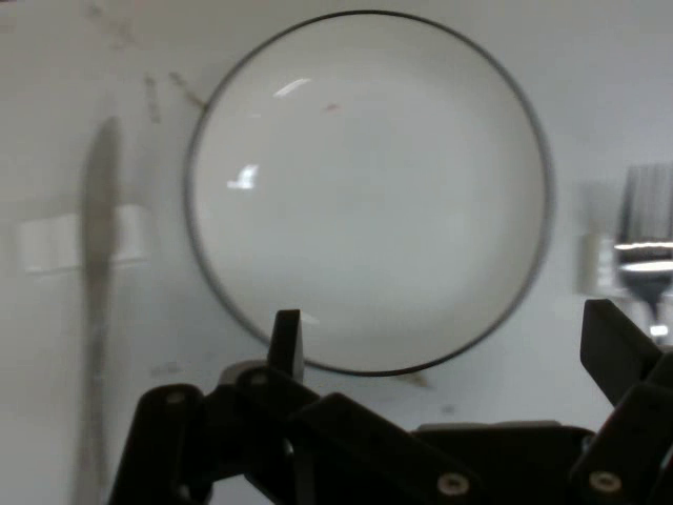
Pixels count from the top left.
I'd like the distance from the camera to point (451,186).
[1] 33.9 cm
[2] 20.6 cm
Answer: 1
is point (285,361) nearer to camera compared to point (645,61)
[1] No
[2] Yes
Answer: 2
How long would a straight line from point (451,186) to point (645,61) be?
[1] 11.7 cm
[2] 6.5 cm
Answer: 1
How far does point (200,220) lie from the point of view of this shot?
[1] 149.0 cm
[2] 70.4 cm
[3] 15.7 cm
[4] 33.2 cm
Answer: 4
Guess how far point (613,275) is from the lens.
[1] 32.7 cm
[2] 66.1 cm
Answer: 1
